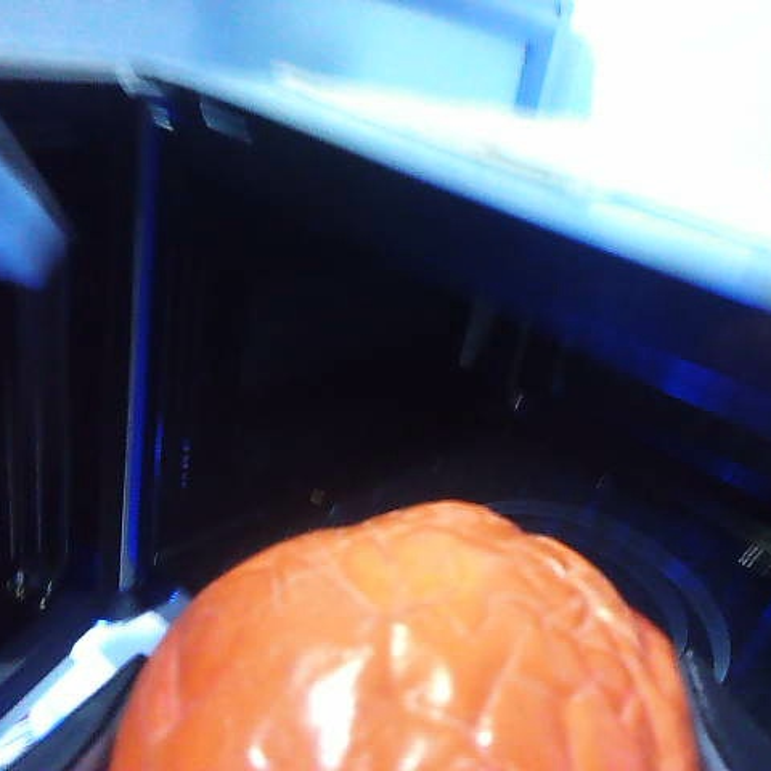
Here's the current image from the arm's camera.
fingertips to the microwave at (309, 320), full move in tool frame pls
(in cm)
left by 8.7 cm, down by 8.7 cm and forward by 27.3 cm
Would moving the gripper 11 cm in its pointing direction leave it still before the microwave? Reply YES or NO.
YES
